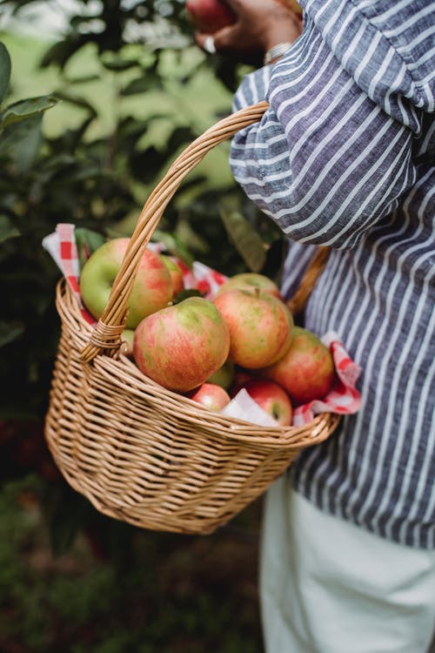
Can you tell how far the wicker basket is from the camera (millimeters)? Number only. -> 787
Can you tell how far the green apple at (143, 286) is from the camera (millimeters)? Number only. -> 846
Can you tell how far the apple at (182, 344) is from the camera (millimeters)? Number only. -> 781
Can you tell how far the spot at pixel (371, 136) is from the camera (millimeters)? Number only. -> 731
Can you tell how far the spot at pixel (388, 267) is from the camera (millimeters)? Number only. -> 834
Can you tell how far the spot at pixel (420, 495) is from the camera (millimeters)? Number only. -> 872
